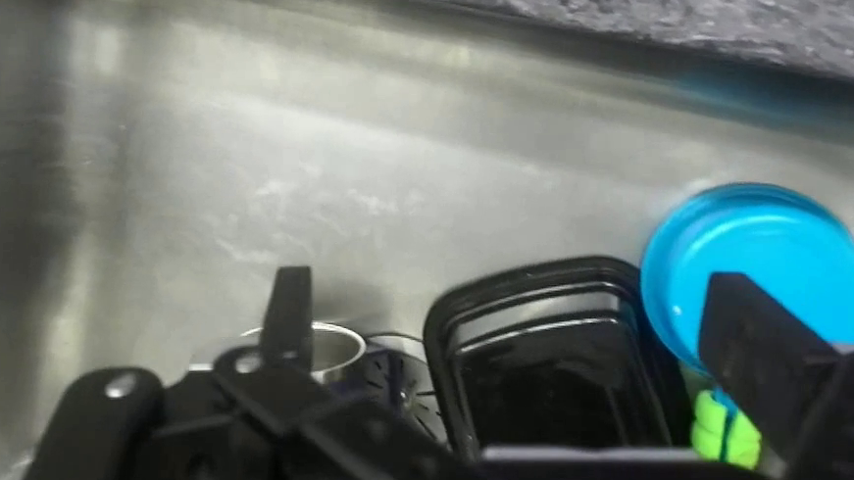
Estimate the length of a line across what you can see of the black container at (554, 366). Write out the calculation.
Real size ≈ 13.7 cm
Opposite edges: (428, 363), (665, 349)
Apparent size = √((665 - 428)² + (363 - 349)²) = 237 px
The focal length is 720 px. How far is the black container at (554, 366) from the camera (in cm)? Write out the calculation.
Depth = focal length · real size / apparent size = 720 · 13.7 / 237 = 41.6 cm
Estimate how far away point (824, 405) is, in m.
0.10
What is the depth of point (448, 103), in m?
0.43
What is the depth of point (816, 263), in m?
0.37
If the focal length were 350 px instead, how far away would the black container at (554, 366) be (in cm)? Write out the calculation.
Depth = focal length · real size / apparent size = 350 · 13.7 / 237 = 20.2 cm
